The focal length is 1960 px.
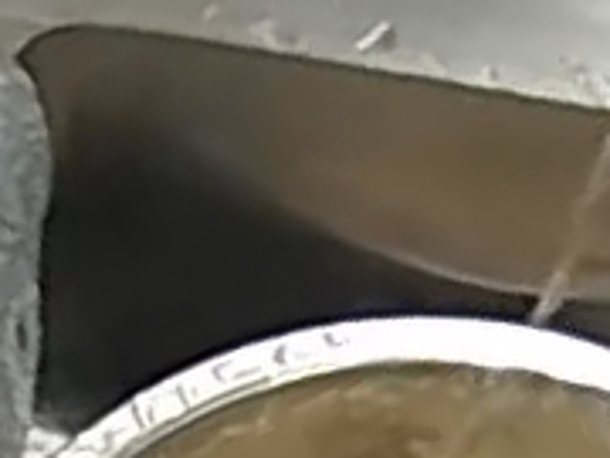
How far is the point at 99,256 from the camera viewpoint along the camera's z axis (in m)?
0.51

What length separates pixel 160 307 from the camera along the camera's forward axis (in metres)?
0.51

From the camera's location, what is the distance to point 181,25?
1.351 feet

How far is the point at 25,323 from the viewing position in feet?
1.34

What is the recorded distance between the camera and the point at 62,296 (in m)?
0.52

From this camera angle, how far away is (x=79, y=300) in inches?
20.34

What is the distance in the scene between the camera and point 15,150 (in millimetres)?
399

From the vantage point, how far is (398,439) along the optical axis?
504mm
